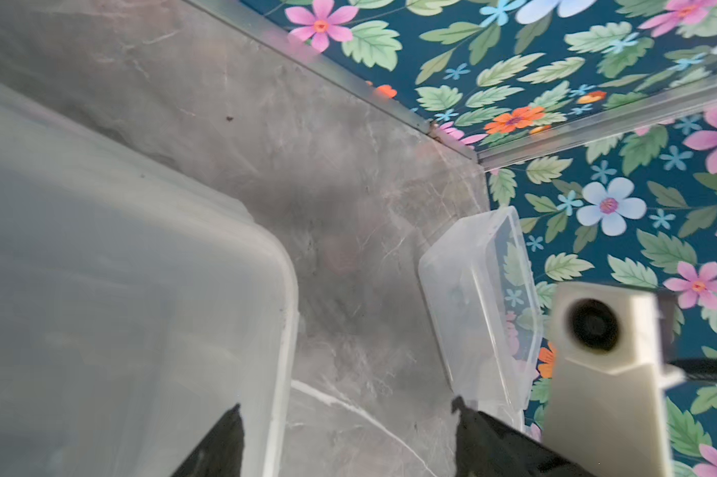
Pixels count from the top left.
**Question:** How far is the small lunch box at (67, 294) from where the fingertips are? Round it. Tell me briefly.
**Answer:** Around 12 centimeters, I'd say.

